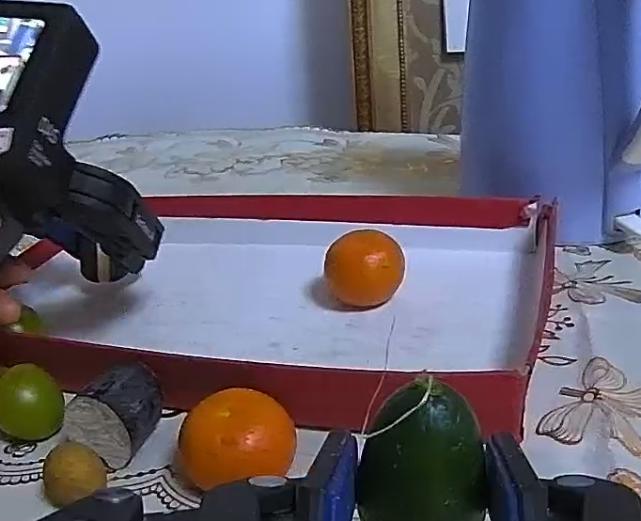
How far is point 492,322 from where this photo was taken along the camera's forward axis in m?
0.358

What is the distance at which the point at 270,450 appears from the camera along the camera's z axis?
253mm

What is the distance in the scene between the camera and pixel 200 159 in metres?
0.714

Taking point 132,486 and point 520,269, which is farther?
point 520,269

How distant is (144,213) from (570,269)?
0.249 m

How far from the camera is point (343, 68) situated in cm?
107.6

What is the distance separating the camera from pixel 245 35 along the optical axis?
1067 mm

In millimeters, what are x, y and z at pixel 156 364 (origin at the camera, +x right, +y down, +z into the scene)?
(-72, 45, 301)

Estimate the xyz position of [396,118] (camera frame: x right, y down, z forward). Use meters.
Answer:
(0.106, -0.204, 0.991)

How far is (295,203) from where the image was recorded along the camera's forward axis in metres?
0.468

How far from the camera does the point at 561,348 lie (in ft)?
1.088

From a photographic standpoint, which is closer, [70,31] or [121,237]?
[70,31]

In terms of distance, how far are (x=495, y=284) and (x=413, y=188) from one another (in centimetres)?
19.4

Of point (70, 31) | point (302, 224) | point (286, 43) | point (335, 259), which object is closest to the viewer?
point (70, 31)

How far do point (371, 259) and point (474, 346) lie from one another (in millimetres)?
73

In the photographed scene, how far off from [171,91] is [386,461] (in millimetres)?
1062

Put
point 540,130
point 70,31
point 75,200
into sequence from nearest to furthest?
point 70,31
point 75,200
point 540,130

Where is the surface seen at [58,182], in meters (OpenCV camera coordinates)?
(-0.114, -0.033, 0.289)

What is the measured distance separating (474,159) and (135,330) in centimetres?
25.5

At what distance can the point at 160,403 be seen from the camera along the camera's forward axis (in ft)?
0.979

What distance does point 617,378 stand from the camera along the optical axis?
0.302 meters

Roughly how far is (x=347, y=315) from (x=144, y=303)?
12.9cm

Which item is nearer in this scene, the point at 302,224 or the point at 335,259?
the point at 335,259
